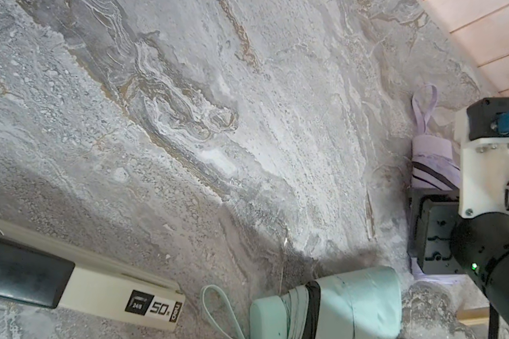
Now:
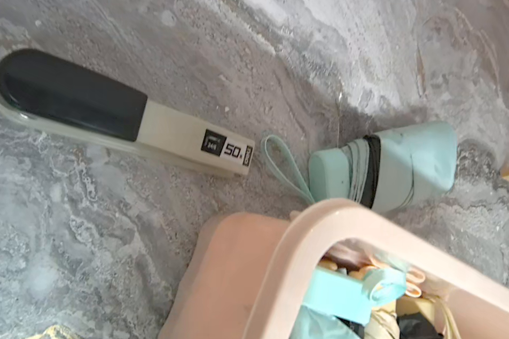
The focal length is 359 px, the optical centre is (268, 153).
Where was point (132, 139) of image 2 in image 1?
[53, 306]
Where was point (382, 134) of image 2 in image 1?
[324, 281]
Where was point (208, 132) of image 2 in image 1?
[134, 293]
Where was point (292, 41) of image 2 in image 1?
[240, 191]
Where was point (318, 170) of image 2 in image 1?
[255, 319]
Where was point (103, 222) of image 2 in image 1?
out of view
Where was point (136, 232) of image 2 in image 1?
out of view
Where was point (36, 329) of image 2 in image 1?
out of view
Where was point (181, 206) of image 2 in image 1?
out of view
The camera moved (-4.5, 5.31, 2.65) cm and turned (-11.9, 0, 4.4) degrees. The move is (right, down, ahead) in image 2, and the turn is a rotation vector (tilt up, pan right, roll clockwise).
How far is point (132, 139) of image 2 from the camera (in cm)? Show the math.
Same point in image 1: (53, 306)
Lens distortion: small, but non-square pixels can throw off triangulation
Depth by eye ≈ 18.8 cm
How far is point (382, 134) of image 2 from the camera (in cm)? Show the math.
Same point in image 1: (324, 281)
Lens distortion: small, but non-square pixels can throw off triangulation
Depth by eye ≈ 31.1 cm
